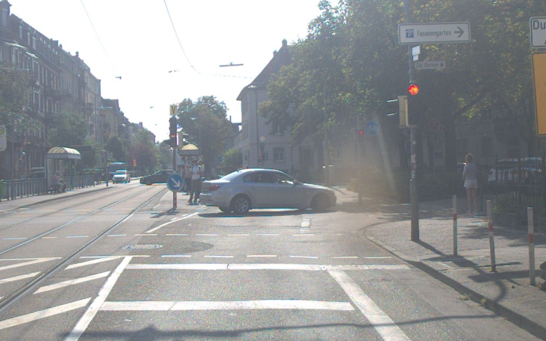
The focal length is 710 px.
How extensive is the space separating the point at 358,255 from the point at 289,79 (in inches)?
2385

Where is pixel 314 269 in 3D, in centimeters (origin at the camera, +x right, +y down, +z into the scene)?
(65, 146, 1102)

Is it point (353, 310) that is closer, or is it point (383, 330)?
point (383, 330)

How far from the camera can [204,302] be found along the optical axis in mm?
8294

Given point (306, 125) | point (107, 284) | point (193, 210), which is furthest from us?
point (306, 125)

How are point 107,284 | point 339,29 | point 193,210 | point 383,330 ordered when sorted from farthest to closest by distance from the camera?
point 339,29 → point 193,210 → point 107,284 → point 383,330

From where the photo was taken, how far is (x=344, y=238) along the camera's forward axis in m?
15.4

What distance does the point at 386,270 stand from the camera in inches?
428

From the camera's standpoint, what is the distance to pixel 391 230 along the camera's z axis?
56.7 feet

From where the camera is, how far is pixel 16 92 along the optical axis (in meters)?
57.1

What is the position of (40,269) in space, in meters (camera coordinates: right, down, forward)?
(-3.63, 1.47, 11.11)

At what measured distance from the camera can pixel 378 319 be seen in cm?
740

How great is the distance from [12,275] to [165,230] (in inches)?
291

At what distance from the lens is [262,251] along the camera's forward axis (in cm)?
1318

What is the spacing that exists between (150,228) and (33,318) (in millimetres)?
11134

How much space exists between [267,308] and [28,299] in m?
2.76

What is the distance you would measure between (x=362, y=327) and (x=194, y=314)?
1.90 meters

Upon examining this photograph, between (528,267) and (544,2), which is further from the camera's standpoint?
(544,2)

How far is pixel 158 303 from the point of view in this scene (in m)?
8.21

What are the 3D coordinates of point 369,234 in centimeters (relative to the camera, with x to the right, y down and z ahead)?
(227, 142, 1657)

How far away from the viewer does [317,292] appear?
8941 mm

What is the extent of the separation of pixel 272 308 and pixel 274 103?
7068 cm

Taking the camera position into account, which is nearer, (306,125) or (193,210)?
(193,210)
